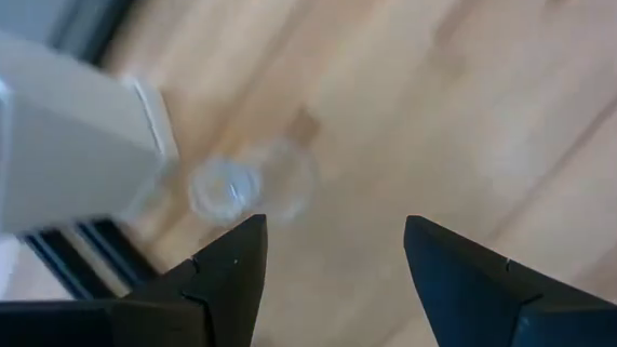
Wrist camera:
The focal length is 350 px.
What is the distance between the spot at (x=146, y=144) and the spot at (x=309, y=285), measured point to point (m)?
Answer:
Approx. 0.183 m
At what distance from the camera does the spot at (x=493, y=138) appear (m)?
Answer:
Approx. 0.260 m
Determine the distance from the spot at (x=571, y=104) to the spot at (x=193, y=173). Answer in m.
Answer:
Approx. 0.308 m
What's the depth of the spot at (x=571, y=104) in this frame (m)?
Answer:
Approx. 0.245 m
